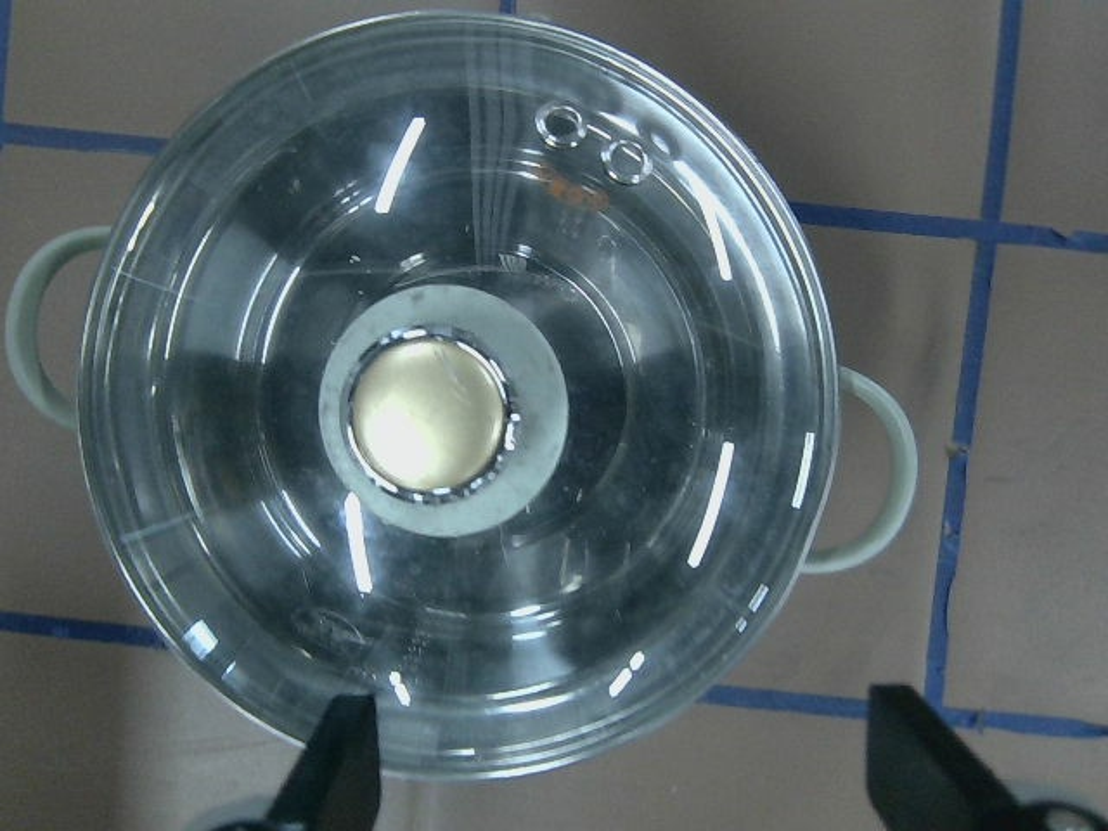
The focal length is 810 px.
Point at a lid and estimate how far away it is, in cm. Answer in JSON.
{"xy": [459, 423], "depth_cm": 19.6}
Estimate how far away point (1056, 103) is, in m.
0.385
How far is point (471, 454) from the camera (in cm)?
19.6
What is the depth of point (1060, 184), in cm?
38.7
